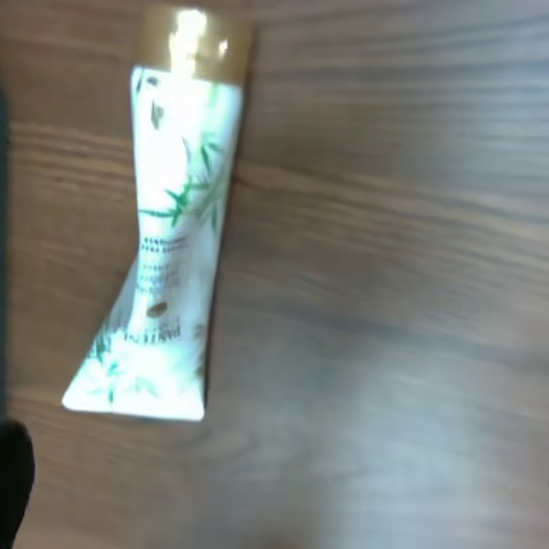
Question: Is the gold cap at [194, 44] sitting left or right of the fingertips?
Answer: left

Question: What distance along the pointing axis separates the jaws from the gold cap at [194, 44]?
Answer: 14.3cm

